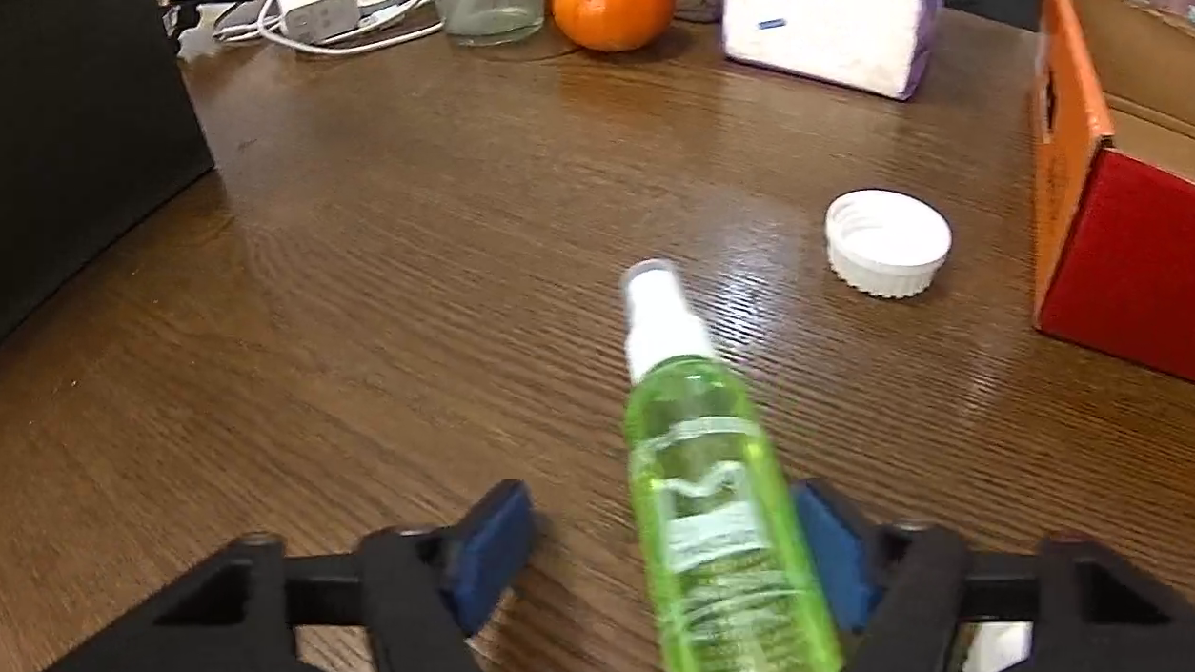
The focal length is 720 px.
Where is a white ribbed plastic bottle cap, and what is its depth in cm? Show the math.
Location: (888, 242)
Edge pixels: (826, 232), (946, 256)
Size in the image = √((946 − 826)² + (256 − 232)²) = 122 px
True size ≈ 4.0 cm
Distance from the camera = focal length × true size ÷ size in the image = 720 × 4.0 ÷ 122 = 23.6 cm
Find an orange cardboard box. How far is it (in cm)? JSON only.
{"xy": [1158, 268], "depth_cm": 17.4}
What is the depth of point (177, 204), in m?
0.274
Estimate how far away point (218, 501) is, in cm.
16.6
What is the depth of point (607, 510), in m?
0.169
